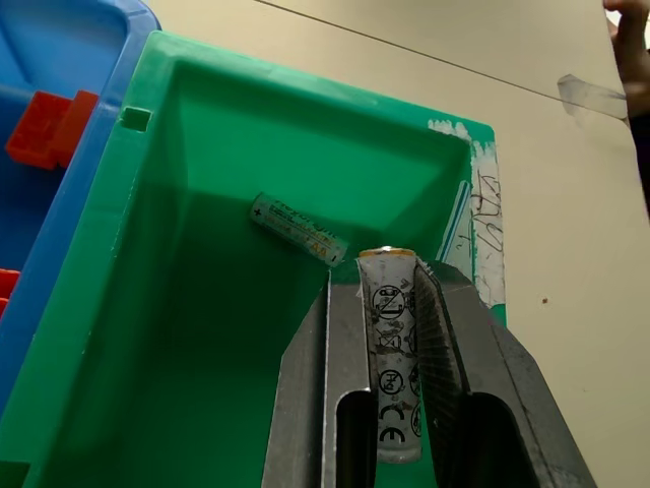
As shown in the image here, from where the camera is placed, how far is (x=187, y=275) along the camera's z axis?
17.5 cm

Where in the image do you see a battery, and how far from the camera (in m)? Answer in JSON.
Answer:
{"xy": [390, 355], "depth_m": 0.086}

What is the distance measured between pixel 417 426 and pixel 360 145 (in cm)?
10.3

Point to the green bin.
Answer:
(204,336)

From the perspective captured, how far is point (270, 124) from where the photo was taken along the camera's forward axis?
146mm

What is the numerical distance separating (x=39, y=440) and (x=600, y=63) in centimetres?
48.7

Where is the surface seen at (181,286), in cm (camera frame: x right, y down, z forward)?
(-6.0, 1.8, 17.2)

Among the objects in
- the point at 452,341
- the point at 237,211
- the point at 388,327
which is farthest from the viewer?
the point at 237,211

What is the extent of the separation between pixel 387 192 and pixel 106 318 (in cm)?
12.0

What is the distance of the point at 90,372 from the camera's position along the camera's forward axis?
0.321 feet

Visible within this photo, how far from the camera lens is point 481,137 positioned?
5.97 inches

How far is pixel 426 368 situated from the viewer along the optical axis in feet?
0.25

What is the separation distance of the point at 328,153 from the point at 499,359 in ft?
0.37

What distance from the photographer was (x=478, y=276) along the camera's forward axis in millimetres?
127

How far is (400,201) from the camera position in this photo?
7.07 inches

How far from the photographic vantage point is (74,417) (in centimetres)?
9.3

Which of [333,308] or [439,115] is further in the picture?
[439,115]

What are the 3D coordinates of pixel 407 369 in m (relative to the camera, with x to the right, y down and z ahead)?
(0.019, 0.027, 0.086)

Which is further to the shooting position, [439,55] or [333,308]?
[439,55]
